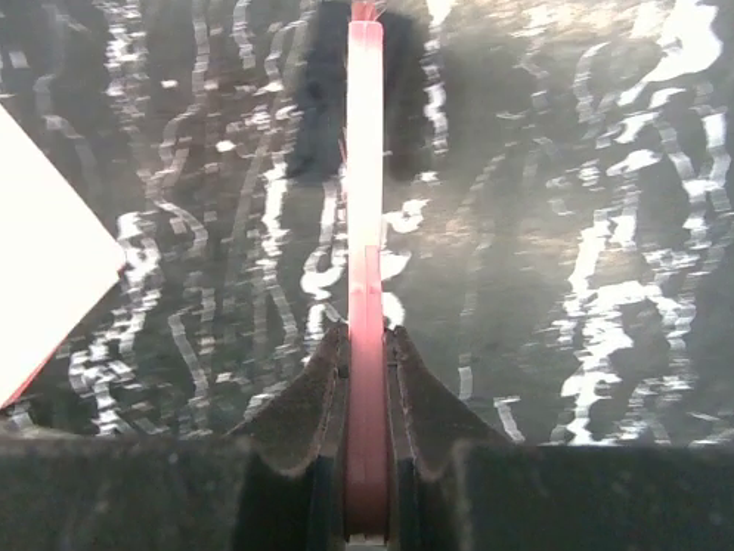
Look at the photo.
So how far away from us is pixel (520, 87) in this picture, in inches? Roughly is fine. Its depth is about 12in.
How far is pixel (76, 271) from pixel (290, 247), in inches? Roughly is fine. About 6in apart.
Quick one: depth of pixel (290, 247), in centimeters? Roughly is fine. Somewhere near 37cm.
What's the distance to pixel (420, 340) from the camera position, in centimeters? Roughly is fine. Its depth is about 38cm.
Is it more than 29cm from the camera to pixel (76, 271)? No.
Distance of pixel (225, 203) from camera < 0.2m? No.
